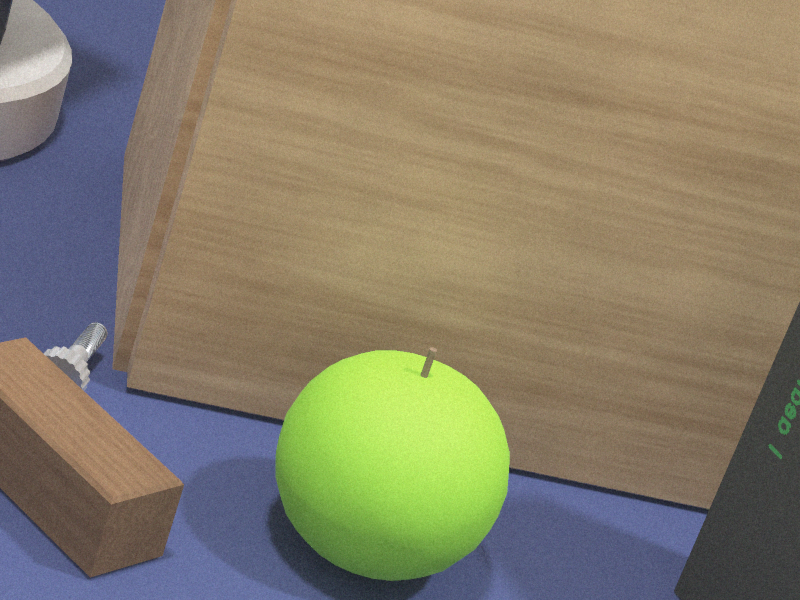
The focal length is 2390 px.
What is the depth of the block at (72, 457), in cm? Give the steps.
True size ≈ 4.0 cm
Edge pixels: (24, 510), (110, 417)
Size in pixels = sqrt((110 - 24)^2 + (510 - 417)^2) = 127 px
Distance from the camera = focal length * true size / size in pixels = 2390 * 4.0 / 127 = 75.3 cm
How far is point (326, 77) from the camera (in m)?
0.784
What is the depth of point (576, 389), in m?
0.852
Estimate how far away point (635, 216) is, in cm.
81.9
